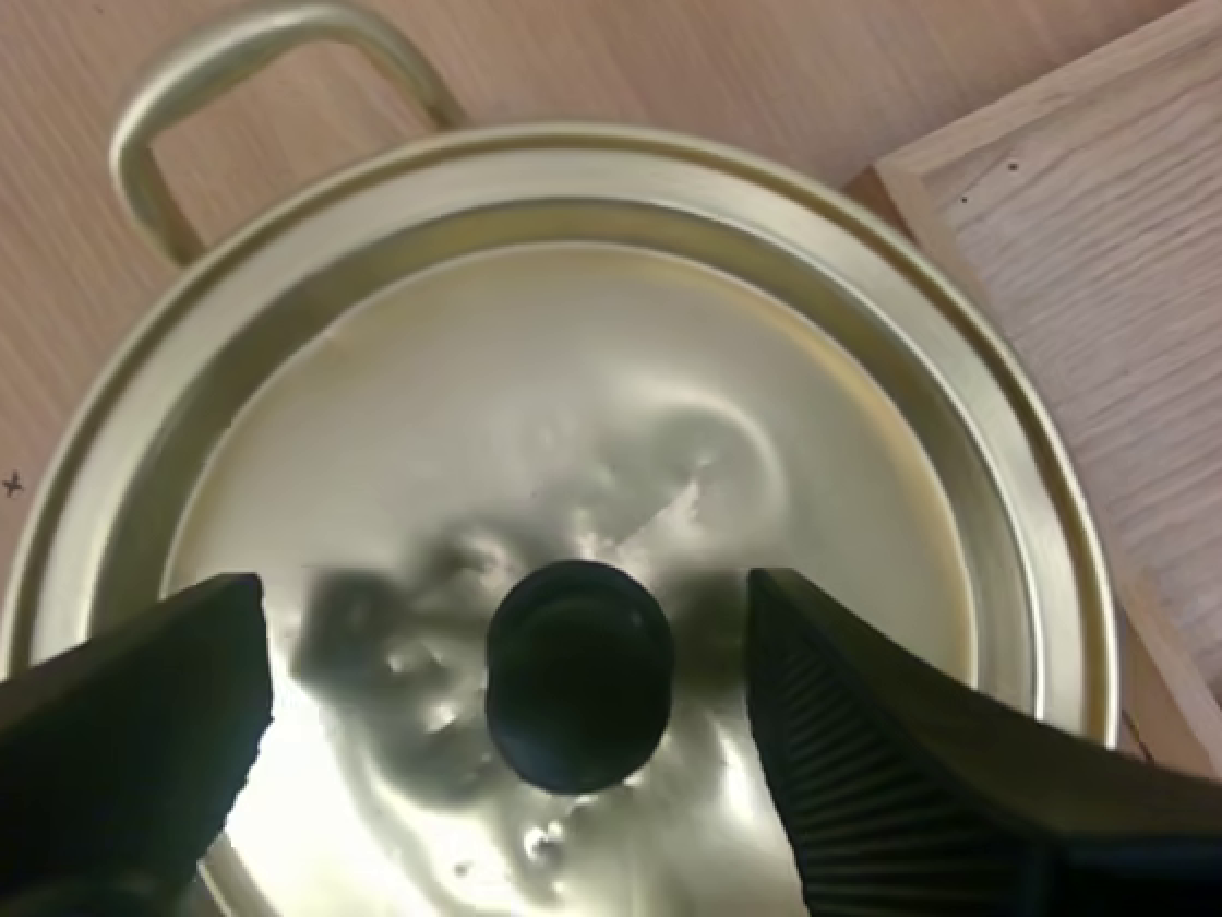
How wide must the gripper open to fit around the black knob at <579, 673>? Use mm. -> Roughly 23 millimetres.
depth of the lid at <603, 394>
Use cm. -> It's about 13.8 centimetres away.
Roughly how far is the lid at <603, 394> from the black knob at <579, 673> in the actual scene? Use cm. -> It comes to 4.8 centimetres.
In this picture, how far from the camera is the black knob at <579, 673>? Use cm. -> Approximately 10.5 centimetres.
